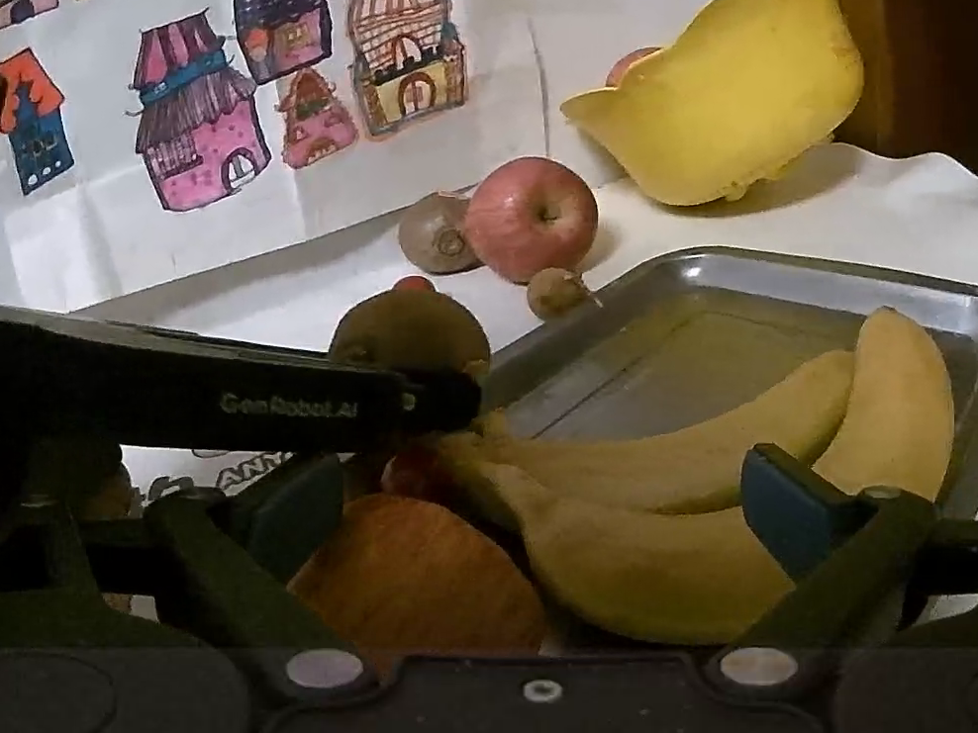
If your eyes travel up the frame, which of the poster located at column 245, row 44 or the apple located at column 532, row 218 is the final one they meet? The poster.
If the apple and the poster swapped places, which way would the poster have to move across the image, left or right? Right.
Which direction, right or left, should a viewer glance to move from the apple over to the poster in this picture? Left.
Suppose the image is mirrored top-to-bottom; is the poster then positioned lower in it than the apple? Yes.
